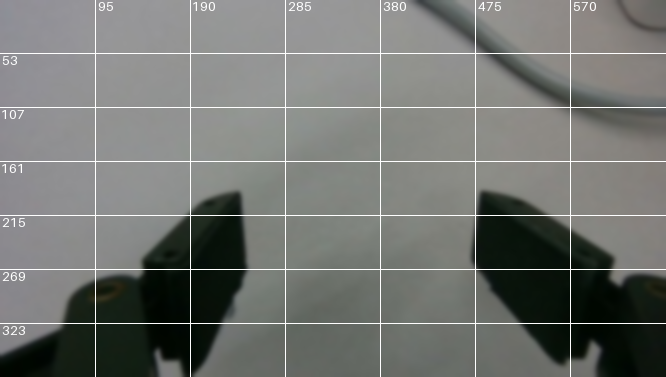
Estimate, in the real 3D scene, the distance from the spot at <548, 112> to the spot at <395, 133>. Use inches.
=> about 3.1 inches
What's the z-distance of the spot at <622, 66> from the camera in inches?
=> about 6.8 inches
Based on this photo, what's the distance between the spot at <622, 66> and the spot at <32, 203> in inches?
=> about 12.4 inches
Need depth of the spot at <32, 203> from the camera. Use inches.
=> about 7.0 inches
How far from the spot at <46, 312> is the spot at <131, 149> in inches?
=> about 3.4 inches
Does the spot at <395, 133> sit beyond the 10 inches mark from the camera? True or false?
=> false
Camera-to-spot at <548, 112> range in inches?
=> about 6.7 inches
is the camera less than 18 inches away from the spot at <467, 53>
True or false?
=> true
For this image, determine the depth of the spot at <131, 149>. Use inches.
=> about 7.4 inches
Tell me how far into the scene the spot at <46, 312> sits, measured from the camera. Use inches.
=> about 6.0 inches
